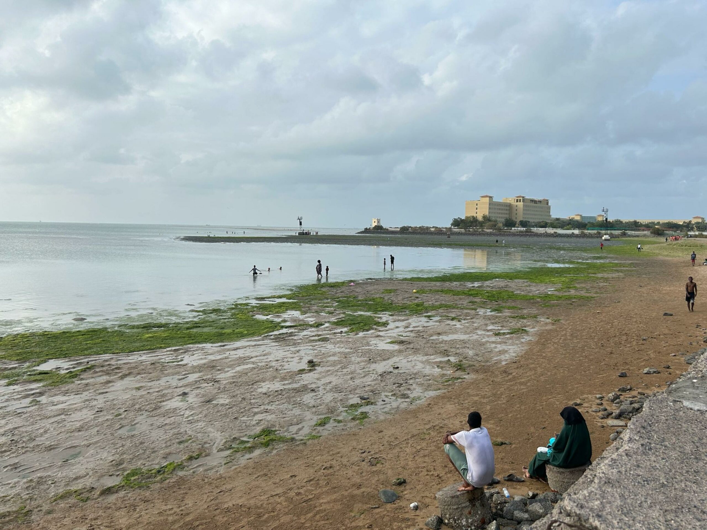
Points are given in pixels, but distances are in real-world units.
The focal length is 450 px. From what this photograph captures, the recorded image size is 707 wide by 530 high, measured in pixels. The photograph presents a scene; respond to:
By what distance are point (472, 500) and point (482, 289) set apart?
86.8 ft

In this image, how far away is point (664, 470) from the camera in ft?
15.9

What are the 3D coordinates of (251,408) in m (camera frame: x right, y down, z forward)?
(-2.37, 3.31, 10.41)

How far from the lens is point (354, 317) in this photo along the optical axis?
2162 centimetres

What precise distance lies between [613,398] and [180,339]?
14.5 meters

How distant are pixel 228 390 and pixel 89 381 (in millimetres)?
4257

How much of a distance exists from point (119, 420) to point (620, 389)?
11288 mm

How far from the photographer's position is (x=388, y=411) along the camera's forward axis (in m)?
10.1

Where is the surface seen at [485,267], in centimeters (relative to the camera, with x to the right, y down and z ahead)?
(1423, 31, 4844)

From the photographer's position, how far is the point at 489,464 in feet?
18.9

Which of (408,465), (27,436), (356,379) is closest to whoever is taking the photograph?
(408,465)

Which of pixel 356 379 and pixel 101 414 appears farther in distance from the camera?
pixel 356 379

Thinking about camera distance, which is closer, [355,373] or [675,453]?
[675,453]

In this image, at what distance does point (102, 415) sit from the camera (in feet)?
33.1

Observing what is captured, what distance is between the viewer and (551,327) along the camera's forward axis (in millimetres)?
18500

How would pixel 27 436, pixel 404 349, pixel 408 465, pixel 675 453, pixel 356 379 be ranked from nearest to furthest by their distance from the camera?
pixel 675 453
pixel 408 465
pixel 27 436
pixel 356 379
pixel 404 349

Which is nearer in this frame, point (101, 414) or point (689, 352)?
point (101, 414)

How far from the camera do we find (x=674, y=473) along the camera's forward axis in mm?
4789

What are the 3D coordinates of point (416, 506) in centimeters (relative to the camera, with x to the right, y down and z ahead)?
(88, 338, 629)

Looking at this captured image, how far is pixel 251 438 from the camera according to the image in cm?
891

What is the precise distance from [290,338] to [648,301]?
63.1 feet

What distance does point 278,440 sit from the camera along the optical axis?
8.86 meters

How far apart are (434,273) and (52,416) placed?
1413 inches
